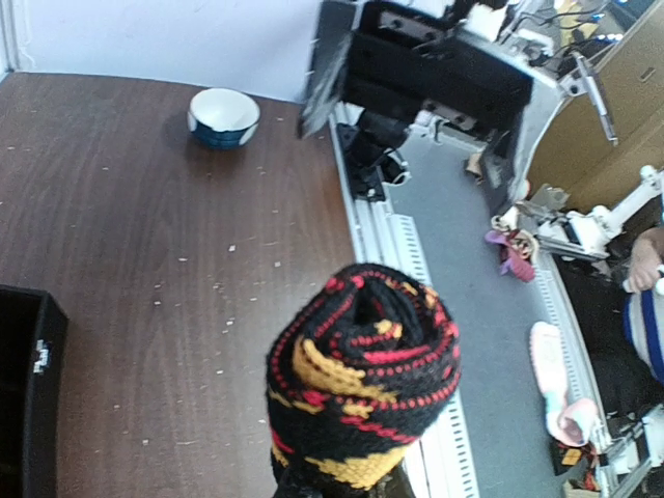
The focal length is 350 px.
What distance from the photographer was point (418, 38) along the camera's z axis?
0.545 ft

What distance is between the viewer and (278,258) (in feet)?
1.544

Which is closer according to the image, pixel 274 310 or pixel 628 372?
pixel 274 310

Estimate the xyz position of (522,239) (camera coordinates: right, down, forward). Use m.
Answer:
(0.379, -0.043, 0.662)

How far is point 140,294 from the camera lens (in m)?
0.366

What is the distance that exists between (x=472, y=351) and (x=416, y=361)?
526 mm

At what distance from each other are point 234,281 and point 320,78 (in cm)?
33.2

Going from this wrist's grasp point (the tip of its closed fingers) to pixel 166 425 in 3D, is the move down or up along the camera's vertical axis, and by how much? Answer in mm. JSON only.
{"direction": "down", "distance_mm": 122}

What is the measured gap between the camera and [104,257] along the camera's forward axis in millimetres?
365

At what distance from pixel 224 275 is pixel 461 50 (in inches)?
14.47

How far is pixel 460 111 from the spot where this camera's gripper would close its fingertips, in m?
0.187

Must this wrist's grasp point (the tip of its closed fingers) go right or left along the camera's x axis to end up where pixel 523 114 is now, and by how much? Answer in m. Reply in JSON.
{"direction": "right", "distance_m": 0.089}

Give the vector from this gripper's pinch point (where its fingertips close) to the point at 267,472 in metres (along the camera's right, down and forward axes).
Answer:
(-0.081, 0.177, 0.233)

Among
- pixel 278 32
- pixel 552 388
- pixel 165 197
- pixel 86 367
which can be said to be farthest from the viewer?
pixel 278 32

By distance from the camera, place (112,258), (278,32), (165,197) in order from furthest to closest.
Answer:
1. (278,32)
2. (165,197)
3. (112,258)

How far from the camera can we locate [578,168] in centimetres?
205.6

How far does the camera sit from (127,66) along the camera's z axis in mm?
563

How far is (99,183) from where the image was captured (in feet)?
1.336

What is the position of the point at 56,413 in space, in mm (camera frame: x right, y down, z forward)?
(-294, 159, 255)

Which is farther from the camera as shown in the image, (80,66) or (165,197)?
(80,66)

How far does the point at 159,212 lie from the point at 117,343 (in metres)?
0.188

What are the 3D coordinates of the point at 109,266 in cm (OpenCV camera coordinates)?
(-28.3, 0.8, 36.4)

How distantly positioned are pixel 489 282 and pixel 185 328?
527mm

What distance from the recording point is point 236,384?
1.195 ft

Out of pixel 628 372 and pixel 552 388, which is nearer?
pixel 552 388

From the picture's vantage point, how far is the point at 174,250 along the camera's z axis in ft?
1.353

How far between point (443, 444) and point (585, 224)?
0.849 meters
